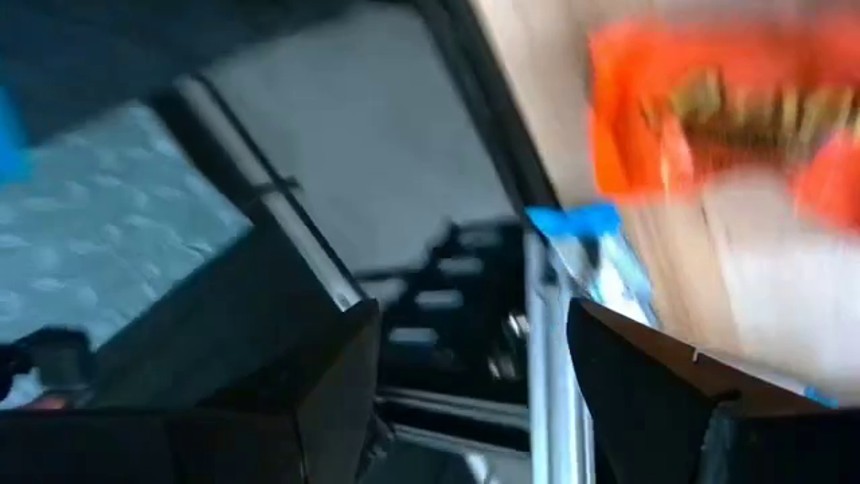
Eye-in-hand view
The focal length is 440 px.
- Looking at the image, how far left or right of the fingertips is the blue packet at (593, 257)? Measure in inches. Roughly is fine.
- Roughly 2 inches to the right for the blue packet at (593, 257).
